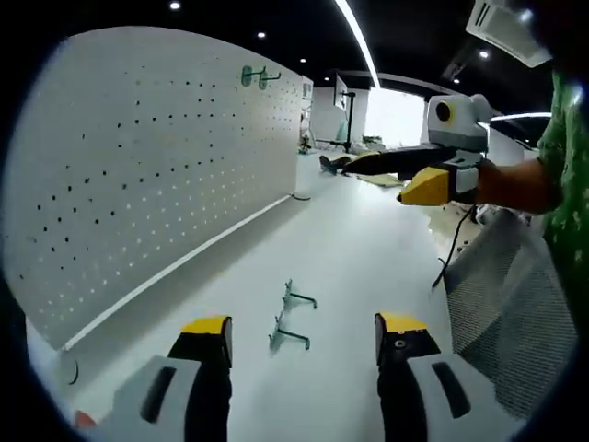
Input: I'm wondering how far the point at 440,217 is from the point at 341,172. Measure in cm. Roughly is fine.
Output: 298 cm
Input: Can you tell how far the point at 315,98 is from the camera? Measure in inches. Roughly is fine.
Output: 190 in
